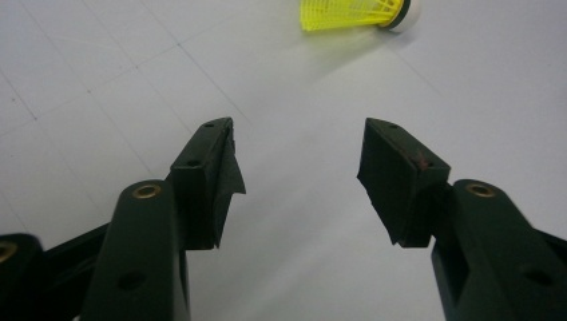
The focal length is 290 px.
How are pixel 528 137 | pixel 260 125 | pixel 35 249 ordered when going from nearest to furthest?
pixel 35 249
pixel 260 125
pixel 528 137

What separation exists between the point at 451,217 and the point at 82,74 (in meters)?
0.199

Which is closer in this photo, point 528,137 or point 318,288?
point 318,288

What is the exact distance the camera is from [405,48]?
21.4 centimetres

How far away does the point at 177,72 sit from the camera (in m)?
0.179

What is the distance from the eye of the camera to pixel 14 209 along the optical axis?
0.140 m

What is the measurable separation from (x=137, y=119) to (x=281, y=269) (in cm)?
11.6

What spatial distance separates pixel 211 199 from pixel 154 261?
29mm

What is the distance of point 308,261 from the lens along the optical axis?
15.2 cm

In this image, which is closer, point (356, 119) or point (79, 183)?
point (79, 183)

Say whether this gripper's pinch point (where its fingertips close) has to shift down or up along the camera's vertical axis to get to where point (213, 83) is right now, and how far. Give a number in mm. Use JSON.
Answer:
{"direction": "up", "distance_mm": 43}

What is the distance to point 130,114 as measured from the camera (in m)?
0.166

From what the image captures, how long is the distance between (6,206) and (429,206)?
0.185 m

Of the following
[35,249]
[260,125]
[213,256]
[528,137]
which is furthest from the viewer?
[528,137]

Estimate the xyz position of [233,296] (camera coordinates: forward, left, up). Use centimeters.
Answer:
(14.1, 2.5, -6.6)

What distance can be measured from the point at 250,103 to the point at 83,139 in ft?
0.310

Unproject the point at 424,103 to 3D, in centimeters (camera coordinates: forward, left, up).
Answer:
(19.9, -9.7, 3.9)

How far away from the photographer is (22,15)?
177 millimetres

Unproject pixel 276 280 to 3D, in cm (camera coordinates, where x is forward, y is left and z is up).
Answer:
(14.6, 0.4, -6.0)

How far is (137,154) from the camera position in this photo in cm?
15.8

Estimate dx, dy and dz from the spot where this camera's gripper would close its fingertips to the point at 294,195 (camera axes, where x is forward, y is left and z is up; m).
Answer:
(0.055, -0.002, -0.024)

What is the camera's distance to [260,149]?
17.0cm

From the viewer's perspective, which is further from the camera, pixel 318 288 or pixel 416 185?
pixel 318 288

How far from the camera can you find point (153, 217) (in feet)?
0.219

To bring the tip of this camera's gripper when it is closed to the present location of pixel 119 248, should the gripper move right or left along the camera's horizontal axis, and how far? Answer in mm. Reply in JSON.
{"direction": "left", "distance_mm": 38}

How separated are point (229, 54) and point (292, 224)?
0.382 feet

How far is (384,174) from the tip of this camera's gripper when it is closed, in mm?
32
